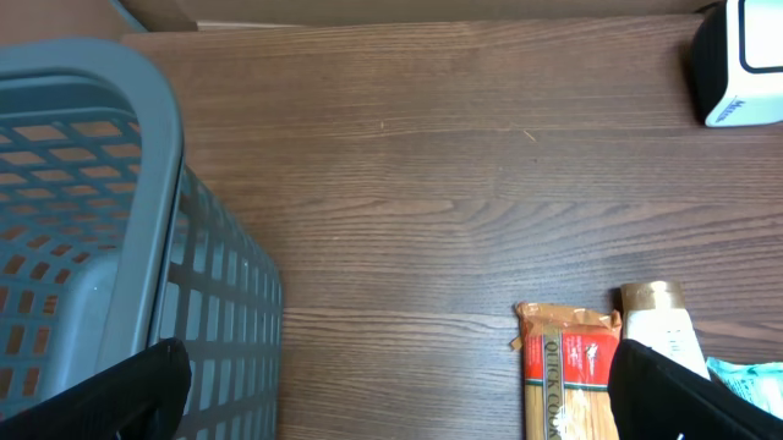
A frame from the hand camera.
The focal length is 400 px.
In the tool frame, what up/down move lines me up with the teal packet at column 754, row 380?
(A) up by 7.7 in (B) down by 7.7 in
(B) down by 7.7 in
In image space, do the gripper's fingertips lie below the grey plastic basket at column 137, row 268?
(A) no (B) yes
(B) yes
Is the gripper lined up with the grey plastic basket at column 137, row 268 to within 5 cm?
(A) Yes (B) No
(B) No
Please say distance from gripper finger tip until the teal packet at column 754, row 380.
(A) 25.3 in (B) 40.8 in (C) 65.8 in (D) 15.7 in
(D) 15.7 in
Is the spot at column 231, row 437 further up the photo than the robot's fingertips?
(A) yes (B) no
(B) no
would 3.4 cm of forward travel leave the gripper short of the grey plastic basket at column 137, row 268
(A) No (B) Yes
(B) Yes
